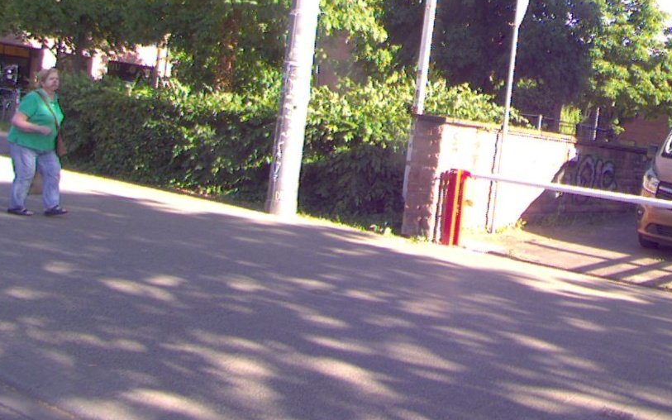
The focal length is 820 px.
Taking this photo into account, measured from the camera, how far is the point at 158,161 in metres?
14.2

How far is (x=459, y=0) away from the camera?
23.2 meters

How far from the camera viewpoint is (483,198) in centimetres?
1130

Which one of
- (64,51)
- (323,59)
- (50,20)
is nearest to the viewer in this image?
(323,59)

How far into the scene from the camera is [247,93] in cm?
1545

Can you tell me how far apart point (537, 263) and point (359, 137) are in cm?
336

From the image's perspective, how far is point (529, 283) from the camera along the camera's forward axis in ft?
27.3

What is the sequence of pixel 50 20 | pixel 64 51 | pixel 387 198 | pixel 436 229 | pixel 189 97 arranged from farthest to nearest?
pixel 64 51, pixel 50 20, pixel 189 97, pixel 387 198, pixel 436 229

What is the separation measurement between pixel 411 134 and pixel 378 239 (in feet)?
6.57

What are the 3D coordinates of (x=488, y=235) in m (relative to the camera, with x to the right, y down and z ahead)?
(2.13, 0.35, 11.32)

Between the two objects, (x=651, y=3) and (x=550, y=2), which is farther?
(x=651, y=3)

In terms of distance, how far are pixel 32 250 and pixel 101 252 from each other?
554mm

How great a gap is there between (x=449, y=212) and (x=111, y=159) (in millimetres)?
6780

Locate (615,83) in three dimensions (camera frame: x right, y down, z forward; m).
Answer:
(11.14, -4.85, 31.22)

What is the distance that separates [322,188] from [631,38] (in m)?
23.0

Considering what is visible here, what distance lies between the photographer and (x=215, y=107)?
13.7 m

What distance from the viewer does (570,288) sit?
8.36 m

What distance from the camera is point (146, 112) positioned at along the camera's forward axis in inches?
561

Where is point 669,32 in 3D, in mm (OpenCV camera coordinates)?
(14585, -7510, 33669)

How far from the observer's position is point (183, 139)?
1388 centimetres

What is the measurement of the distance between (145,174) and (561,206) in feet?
22.5

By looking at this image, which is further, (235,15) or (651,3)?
(651,3)
